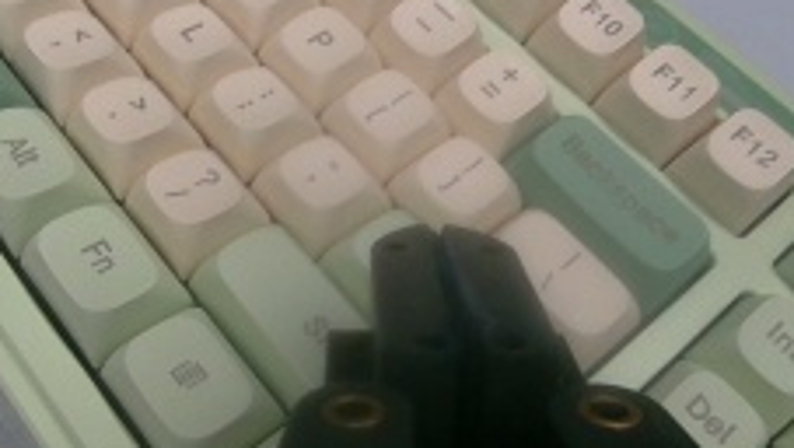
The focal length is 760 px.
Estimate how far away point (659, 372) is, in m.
0.124
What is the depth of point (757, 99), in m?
0.153
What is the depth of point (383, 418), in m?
0.070
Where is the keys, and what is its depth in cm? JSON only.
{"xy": [246, 113], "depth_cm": 13.0}
